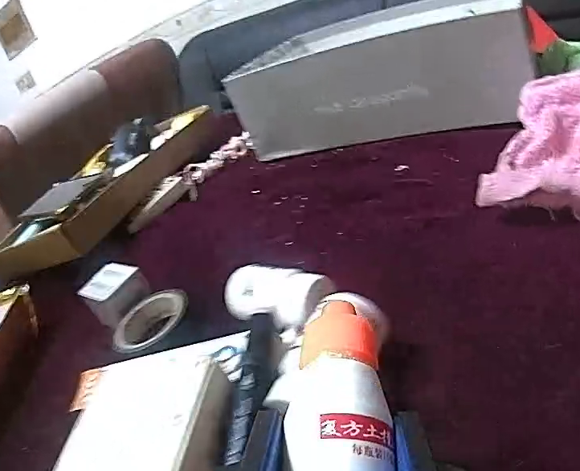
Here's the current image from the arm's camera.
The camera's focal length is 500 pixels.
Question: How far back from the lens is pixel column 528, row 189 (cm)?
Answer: Somewhere near 25.6 centimeters.

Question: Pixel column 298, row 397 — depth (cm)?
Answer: 11.3 centimeters.

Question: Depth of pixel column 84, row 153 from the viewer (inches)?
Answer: I'd estimate 62.3 inches.

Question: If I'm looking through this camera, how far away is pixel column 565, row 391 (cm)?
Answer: 17.1 centimeters from the camera.

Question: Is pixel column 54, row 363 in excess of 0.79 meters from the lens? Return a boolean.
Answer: false

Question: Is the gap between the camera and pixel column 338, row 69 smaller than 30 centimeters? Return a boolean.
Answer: false

